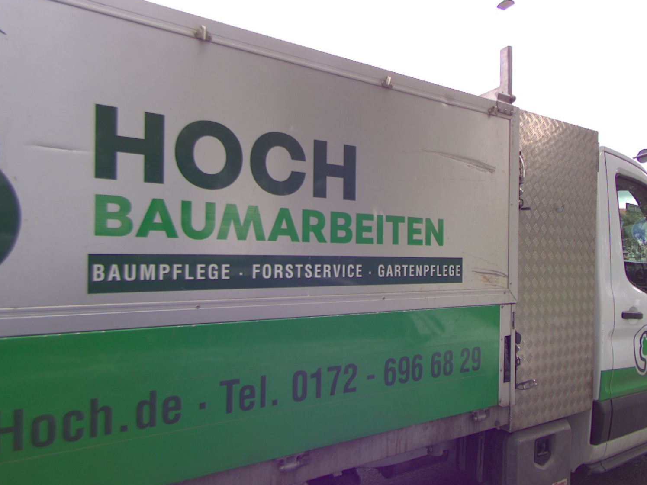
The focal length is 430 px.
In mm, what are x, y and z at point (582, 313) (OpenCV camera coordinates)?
(1404, 368, 2210)

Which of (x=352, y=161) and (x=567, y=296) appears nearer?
(x=352, y=161)

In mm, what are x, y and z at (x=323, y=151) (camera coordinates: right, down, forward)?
(3, -265, 1299)

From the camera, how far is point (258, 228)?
1.24 metres

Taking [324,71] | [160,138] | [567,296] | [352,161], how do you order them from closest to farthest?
1. [160,138]
2. [324,71]
3. [352,161]
4. [567,296]

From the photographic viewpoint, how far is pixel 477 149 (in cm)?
181

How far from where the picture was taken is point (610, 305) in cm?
240

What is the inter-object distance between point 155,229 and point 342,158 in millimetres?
630

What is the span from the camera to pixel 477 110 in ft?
5.88

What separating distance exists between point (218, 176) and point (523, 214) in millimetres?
1509

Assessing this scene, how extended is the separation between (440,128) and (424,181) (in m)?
0.24

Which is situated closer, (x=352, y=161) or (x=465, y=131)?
(x=352, y=161)

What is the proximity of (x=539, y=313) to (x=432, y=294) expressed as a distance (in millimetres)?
731

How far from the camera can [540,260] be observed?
1.99m

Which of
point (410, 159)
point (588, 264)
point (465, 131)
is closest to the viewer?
point (410, 159)

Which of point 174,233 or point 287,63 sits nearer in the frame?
point 174,233

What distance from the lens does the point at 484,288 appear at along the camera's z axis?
193 cm

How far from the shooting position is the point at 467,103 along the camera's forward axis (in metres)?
1.80

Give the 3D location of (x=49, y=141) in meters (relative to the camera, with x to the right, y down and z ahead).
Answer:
(-0.73, -0.26, 1.19)

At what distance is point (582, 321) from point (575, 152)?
0.87m

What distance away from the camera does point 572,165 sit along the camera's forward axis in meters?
2.30

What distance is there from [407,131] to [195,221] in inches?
33.3

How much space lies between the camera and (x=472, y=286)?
181cm
